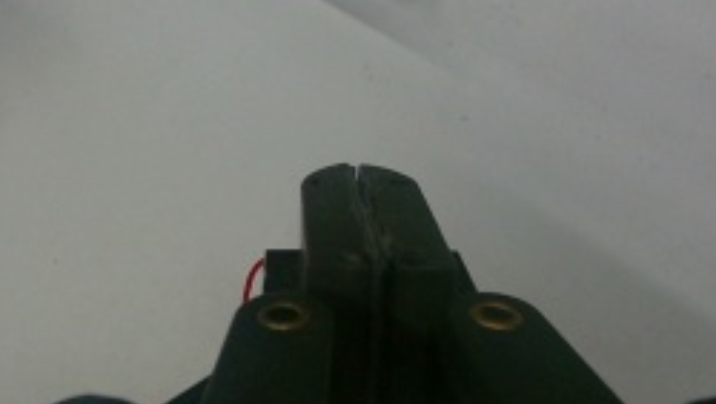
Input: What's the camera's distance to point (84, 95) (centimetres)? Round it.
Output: 23 cm
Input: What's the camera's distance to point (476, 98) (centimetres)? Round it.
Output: 19 cm
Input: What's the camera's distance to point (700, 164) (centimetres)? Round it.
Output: 17 cm
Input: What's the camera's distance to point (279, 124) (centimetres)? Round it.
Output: 20 cm
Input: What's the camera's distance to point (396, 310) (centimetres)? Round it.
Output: 8 cm
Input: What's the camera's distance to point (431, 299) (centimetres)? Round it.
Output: 8 cm
